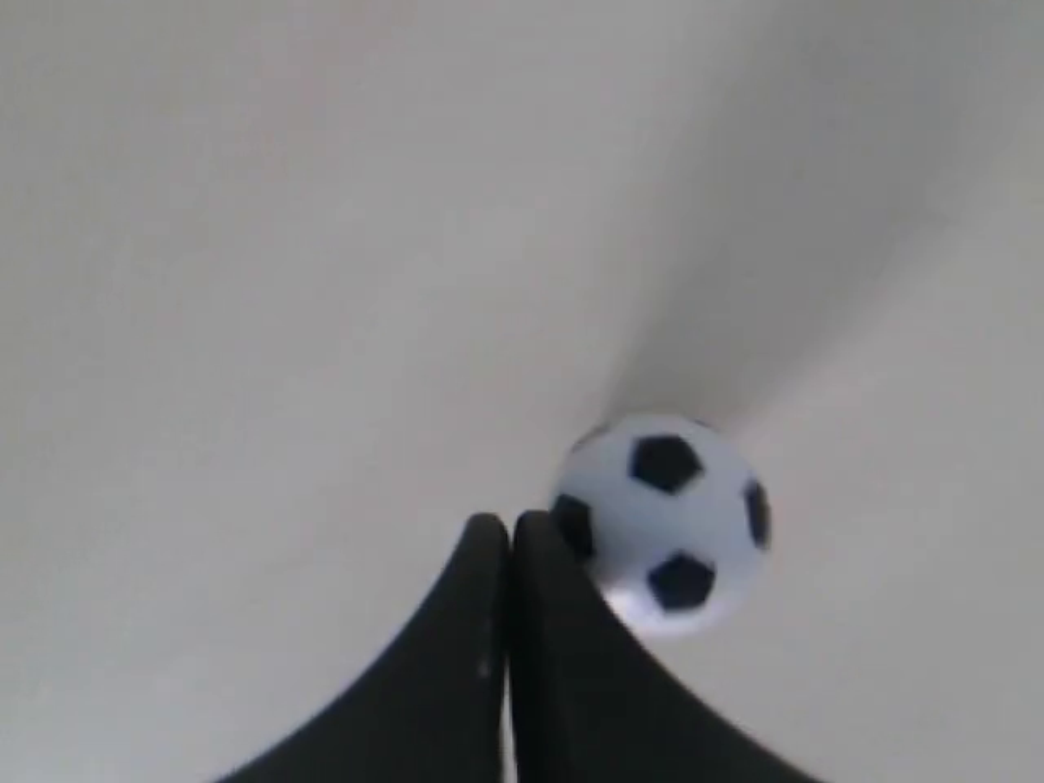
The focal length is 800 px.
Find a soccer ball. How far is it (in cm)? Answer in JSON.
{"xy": [658, 504], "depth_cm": 11.9}
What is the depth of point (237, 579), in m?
0.148
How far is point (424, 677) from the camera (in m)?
0.075
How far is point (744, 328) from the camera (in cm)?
14.1
